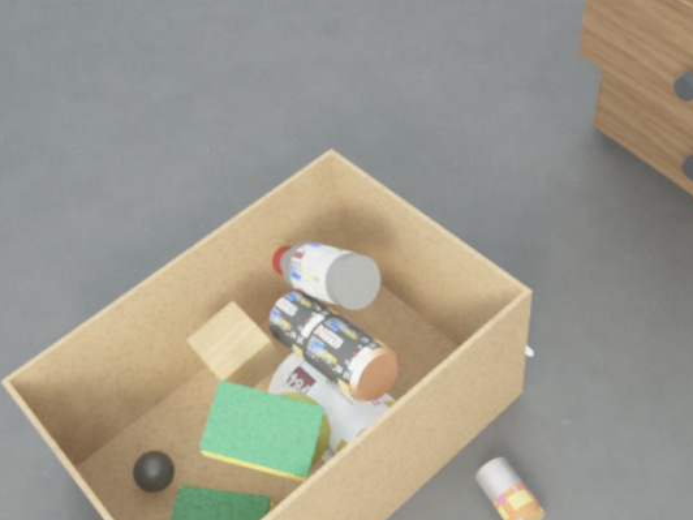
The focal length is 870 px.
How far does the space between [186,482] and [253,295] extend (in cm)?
20.2

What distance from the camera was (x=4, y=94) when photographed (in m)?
1.271

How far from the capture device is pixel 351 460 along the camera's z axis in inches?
26.72

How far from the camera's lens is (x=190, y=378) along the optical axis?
92.1 centimetres

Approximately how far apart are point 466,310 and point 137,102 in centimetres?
62.3

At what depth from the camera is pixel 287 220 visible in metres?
0.886

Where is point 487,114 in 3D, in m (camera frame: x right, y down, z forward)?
(0.184, -0.190, 1.135)

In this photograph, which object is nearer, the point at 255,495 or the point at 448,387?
the point at 448,387

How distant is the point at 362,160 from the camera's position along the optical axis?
1105mm

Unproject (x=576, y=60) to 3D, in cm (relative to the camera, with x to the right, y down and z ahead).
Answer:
(31.1, -27.0, 118.3)

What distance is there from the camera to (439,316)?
2.968 ft

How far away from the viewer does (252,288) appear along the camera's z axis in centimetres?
90.8

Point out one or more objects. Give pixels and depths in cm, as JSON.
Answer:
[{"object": "cube", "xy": [235, 348], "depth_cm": 78.2}, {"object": "battery", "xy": [509, 495], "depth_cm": 77.4}, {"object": "sponge", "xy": [262, 430], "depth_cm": 69.6}, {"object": "can", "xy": [334, 347], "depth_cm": 75.1}]

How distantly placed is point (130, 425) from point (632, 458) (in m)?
0.496

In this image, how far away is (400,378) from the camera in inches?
35.25

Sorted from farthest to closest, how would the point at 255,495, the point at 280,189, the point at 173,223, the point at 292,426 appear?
the point at 173,223 > the point at 280,189 > the point at 255,495 > the point at 292,426

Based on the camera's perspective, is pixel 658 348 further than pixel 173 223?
No

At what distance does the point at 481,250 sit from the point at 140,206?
1.413 ft
